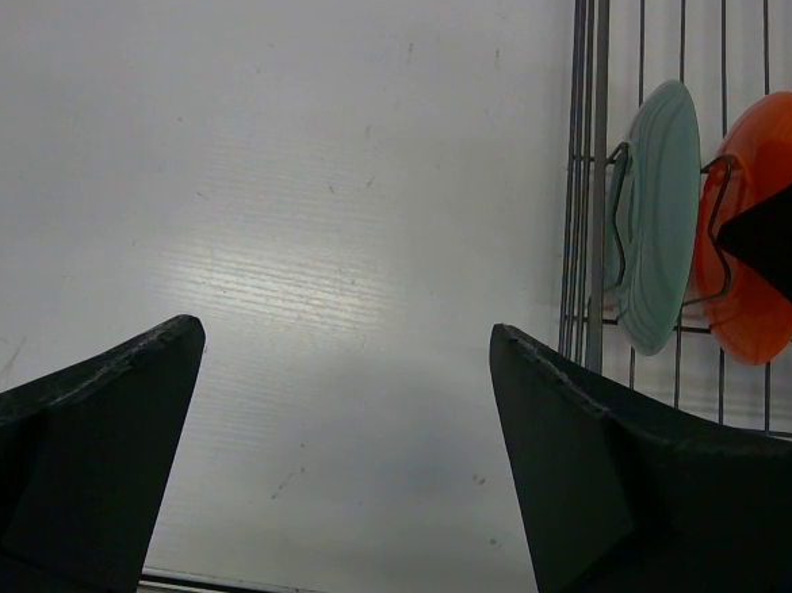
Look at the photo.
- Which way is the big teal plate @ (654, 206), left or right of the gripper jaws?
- Right, judging by the image.
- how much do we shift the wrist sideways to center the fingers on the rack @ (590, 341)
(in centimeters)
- Estimate: 15.6 centimeters right.
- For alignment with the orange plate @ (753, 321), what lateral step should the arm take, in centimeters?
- Probably 20.1 centimeters right.
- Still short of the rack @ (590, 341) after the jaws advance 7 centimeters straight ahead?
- Yes.
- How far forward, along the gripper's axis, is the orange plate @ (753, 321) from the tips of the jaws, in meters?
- 0.069 meters from the fingertips.
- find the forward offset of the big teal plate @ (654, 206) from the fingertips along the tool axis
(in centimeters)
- 9.9 centimeters.
